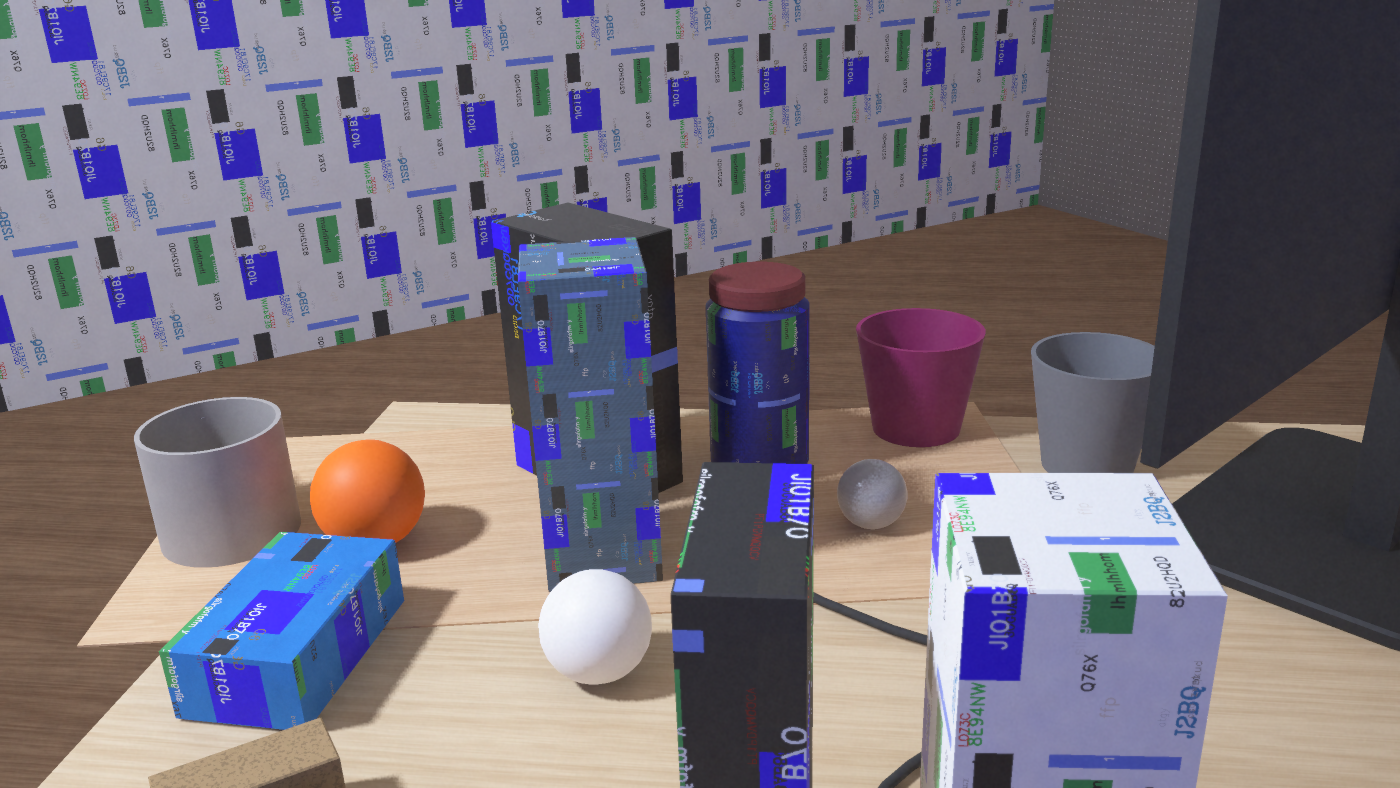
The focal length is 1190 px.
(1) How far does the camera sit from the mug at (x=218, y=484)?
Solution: 27.5 in
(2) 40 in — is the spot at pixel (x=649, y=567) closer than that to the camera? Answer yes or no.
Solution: Yes
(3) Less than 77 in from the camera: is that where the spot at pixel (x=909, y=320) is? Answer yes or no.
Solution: Yes
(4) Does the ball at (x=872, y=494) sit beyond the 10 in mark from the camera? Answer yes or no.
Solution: Yes
